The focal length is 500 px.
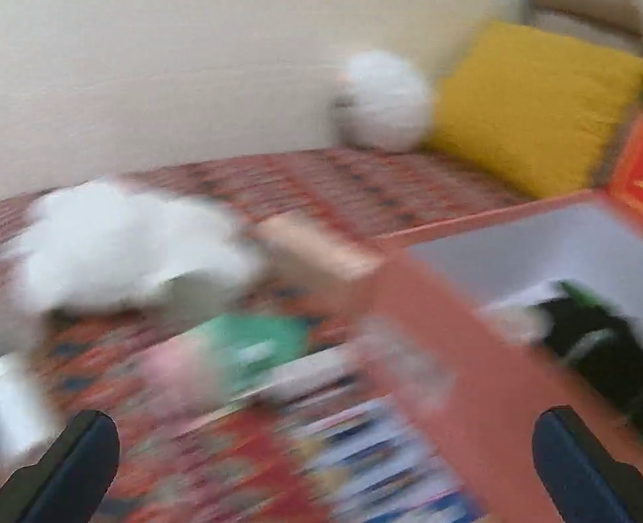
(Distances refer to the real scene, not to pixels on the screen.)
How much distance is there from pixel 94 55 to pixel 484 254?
0.574 m

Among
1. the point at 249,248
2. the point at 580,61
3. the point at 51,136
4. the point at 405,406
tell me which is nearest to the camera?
the point at 405,406

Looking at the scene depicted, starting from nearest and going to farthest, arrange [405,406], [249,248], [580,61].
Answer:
[405,406] → [249,248] → [580,61]

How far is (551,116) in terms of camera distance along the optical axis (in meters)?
0.761

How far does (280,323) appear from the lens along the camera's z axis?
1.385 feet

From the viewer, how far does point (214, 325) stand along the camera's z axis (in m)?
0.349

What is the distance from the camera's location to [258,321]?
0.416 metres

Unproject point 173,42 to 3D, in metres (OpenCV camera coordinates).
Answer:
(-0.218, -0.320, 0.655)

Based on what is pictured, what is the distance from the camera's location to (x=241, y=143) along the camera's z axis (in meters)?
0.800

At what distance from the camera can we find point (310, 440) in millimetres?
338

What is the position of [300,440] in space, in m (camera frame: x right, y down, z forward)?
(-0.015, 0.127, 0.337)

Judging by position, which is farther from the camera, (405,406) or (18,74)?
(18,74)

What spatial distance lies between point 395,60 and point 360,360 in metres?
0.609

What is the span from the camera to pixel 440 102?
2.920 ft

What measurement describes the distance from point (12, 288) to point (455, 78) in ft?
2.725

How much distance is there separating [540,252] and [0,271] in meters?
0.578

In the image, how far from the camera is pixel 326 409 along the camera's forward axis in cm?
36.4

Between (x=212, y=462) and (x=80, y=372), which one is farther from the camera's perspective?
(x=80, y=372)

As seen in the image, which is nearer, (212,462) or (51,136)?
(212,462)

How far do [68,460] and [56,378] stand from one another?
1.060ft

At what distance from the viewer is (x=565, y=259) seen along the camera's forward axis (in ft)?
1.813

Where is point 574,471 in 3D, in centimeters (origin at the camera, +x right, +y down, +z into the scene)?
(4.7, 3.9, 7.8)

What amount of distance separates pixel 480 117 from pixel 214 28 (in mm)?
479
